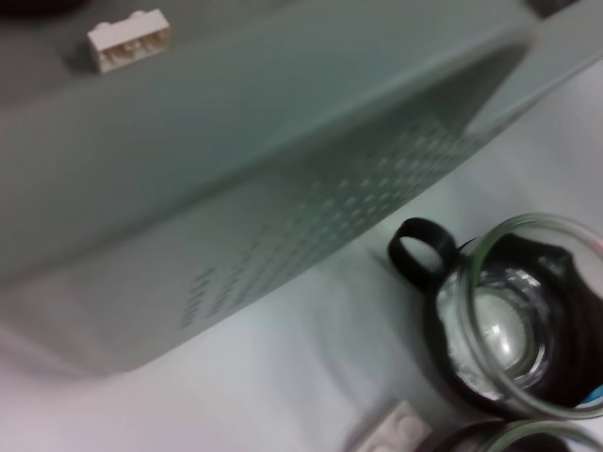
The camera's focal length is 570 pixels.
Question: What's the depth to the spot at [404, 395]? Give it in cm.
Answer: 23.0 centimeters

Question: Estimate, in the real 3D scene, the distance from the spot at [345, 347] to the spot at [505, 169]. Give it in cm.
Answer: 12.0 centimeters

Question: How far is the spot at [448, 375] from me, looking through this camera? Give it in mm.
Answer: 224 millimeters

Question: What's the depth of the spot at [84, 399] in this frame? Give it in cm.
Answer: 20.3 centimeters

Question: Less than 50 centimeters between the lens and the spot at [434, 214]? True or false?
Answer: true

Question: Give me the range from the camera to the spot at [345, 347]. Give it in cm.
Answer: 23.1 centimeters

